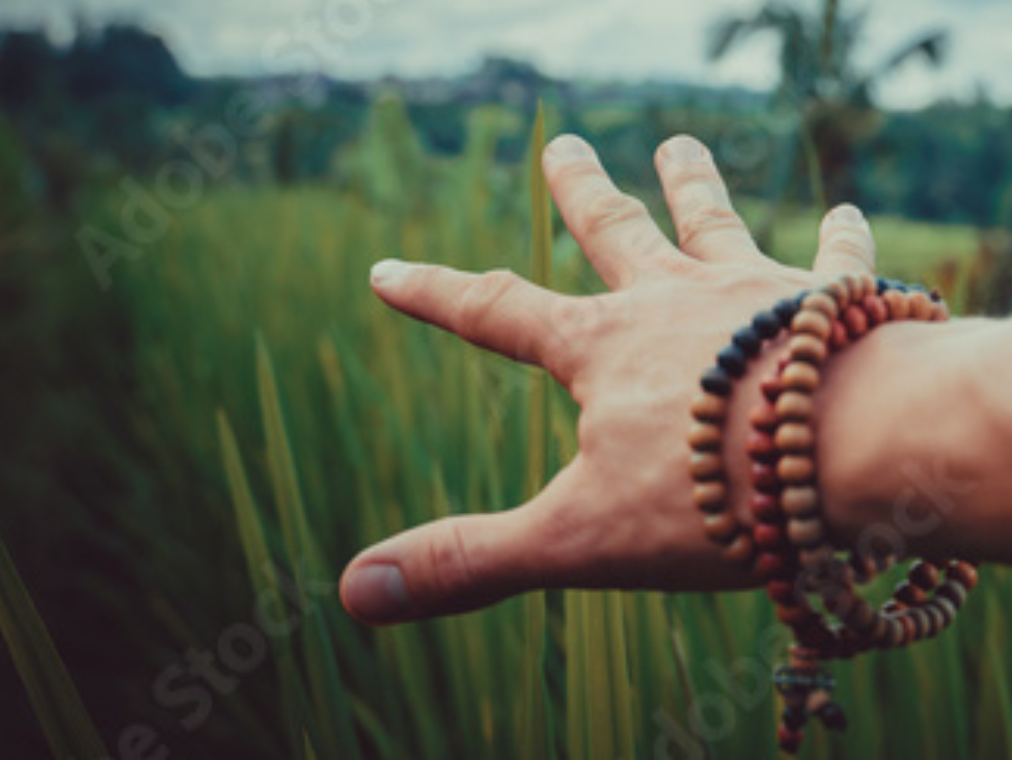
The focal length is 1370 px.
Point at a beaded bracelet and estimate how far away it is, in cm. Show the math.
Pixel: (795, 493)
Endpoints: (789, 300), (832, 724)
Apparent size = √((832 - 789)² + (724 - 300)²) = 426 px
Physical size ≈ 12.0 cm
Depth = focal length × physical size / apparent size = 1370 × 12.0 / 426 = 38.6 cm
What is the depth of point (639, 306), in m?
0.435
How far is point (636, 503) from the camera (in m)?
0.399
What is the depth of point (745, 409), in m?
0.389
